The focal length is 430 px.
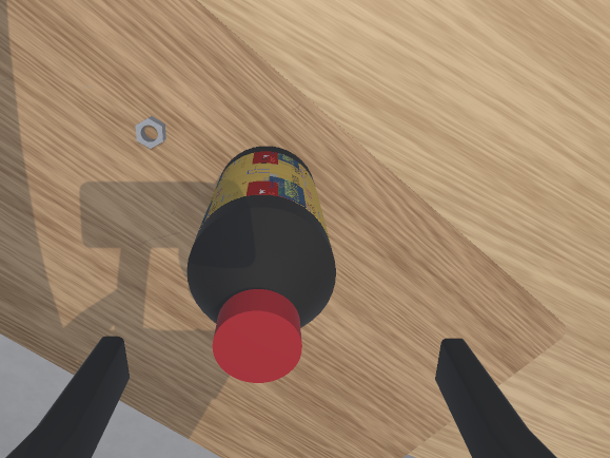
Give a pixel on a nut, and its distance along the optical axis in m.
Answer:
[143, 136], 0.258 m

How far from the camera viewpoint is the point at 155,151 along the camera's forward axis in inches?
10.53

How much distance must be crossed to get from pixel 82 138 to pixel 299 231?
17.3 centimetres

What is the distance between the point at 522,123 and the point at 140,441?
1.70 meters

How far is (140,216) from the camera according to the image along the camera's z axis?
0.28 metres

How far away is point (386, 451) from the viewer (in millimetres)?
389

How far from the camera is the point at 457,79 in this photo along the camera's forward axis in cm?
26.4

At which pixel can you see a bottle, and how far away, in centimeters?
(261,263), 15.9 centimeters

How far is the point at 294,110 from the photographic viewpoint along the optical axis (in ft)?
0.86

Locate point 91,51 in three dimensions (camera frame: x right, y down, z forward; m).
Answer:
(-0.125, -0.103, 0.241)

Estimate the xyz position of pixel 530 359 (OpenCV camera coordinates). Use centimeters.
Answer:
(17.8, 10.3, 35.5)

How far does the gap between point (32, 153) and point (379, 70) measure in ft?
0.73

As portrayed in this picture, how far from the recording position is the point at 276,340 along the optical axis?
0.14 metres

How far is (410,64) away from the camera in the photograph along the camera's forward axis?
25.8cm

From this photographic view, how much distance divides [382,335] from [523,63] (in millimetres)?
206

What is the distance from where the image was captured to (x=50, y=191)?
0.27 metres
